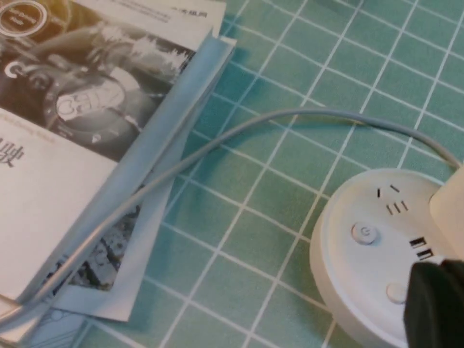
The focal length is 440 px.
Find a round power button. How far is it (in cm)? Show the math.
Location: (365, 233)
Edge pixels: (351, 229), (376, 238)
Size in pixels = √((376 - 351)² + (238 - 229)²) = 27 px
Real size ≈ 1.8 cm
Distance = focal length · real size / size in pixels = 440 · 1.8 / 27 = 29.3 cm
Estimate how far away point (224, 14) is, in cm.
41.3
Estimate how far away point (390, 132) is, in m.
0.37
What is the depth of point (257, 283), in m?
0.31
